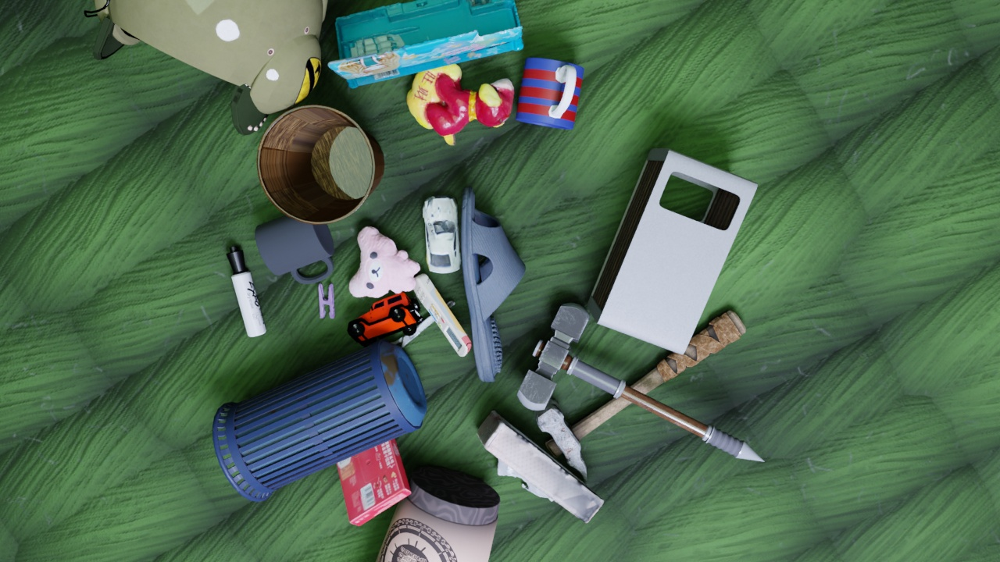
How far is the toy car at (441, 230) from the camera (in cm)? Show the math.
Edge pixels: (439, 197), (443, 274)
True size across the view ~ 10.4 cm
Apparent size = sqrt((443 - 439)**2 + (274 - 197)**2) = 77 px
Focal length ~ 720 px
Depth = focal length * true size / apparent size = 720 * 10.4 / 77 = 97.2 cm
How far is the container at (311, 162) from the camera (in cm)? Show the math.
Edge pixels: (256, 164), (384, 164)
True size across the view ~ 15.7 cm
Apparent size = 384 - 256 = 128 px
Depth = focal length * true size / apparent size = 720 * 15.7 / 128 = 88.3 cm
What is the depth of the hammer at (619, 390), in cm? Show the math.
Edge pixels: (520, 401), (760, 458)
True size across the view ~ 32.5 cm
Apparent size = sqrt((760 - 520)**2 + (458 - 401)**2) = 247 px
Depth = focal length * true size / apparent size = 720 * 32.5 / 247 = 94.7 cm
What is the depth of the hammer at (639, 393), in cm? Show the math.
Edge pixels: (560, 307), (760, 460)
True size across the view ~ 35.0 cm
Apparent size = sqrt((760 - 560)**2 + (460 - 307)**2) = 252 px
Depth = focal length * true size / apparent size = 720 * 35.0 / 252 = 100.0 cm
